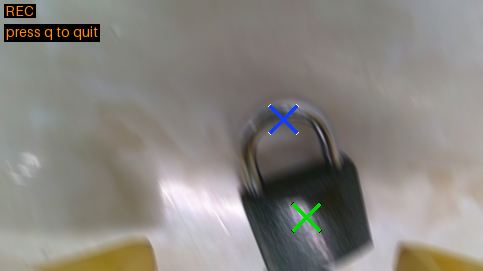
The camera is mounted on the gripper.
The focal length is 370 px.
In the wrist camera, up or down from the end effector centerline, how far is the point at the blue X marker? up: 31 mm
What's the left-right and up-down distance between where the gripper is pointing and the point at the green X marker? right: 8 mm; up: 7 mm
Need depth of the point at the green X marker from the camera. 99 mm
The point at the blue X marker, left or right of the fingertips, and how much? right: 2 mm
